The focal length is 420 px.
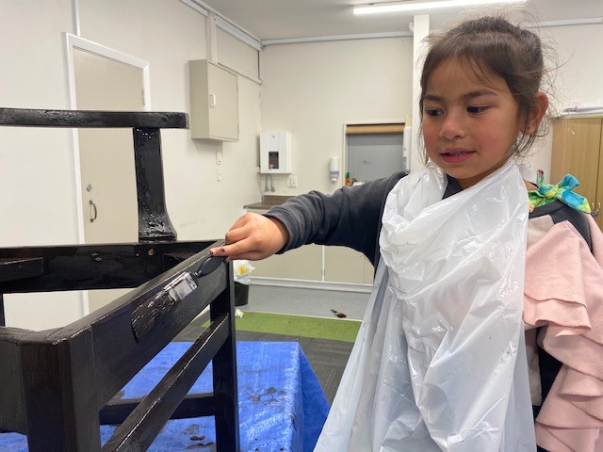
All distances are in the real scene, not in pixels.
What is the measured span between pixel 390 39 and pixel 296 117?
4.09 feet

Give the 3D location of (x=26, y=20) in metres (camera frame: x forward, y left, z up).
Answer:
(1.92, 1.25, 0.94)

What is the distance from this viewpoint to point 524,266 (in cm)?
66

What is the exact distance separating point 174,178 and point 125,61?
89 cm

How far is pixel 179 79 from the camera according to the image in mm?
3230

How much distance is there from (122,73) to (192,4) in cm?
114

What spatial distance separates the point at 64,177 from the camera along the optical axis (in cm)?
214

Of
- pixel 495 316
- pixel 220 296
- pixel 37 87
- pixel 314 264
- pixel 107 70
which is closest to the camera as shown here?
pixel 495 316

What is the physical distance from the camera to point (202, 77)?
3.32 meters

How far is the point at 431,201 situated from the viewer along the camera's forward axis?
2.55ft

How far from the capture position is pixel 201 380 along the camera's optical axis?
1204 mm

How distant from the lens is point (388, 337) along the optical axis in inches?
28.6

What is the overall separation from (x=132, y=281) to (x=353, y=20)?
3.77m

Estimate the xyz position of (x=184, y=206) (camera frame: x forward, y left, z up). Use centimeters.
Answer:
(331, 92, 15)

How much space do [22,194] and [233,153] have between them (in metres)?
2.34

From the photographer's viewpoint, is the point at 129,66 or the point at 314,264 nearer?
the point at 129,66

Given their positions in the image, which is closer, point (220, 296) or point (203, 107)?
point (220, 296)

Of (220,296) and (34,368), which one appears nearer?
(34,368)

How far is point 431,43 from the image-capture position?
75cm

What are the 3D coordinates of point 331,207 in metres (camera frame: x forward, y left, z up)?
(0.89, -0.06, 0.04)

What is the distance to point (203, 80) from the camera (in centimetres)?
332

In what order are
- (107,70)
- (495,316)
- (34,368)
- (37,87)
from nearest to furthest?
(34,368) → (495,316) → (37,87) → (107,70)

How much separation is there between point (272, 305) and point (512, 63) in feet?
11.1
